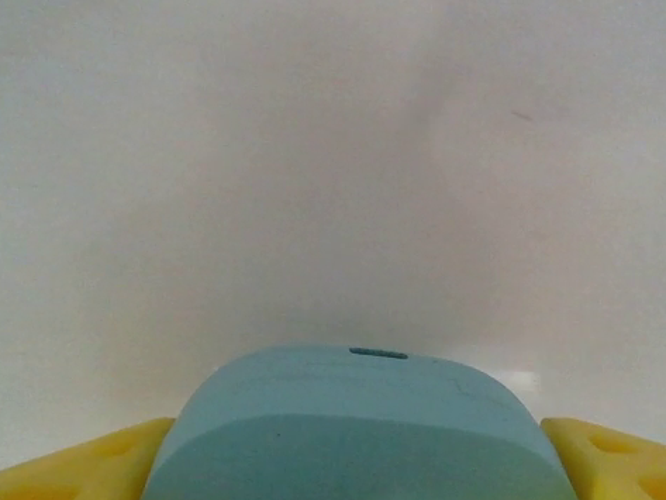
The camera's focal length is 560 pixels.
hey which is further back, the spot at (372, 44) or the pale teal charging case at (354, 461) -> spot at (372, 44)
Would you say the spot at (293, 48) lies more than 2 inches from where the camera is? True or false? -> True
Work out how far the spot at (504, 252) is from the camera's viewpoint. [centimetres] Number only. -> 10.6
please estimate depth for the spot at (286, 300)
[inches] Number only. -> 4.1
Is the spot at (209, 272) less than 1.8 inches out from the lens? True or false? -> False
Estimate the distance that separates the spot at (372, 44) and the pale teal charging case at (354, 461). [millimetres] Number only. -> 66
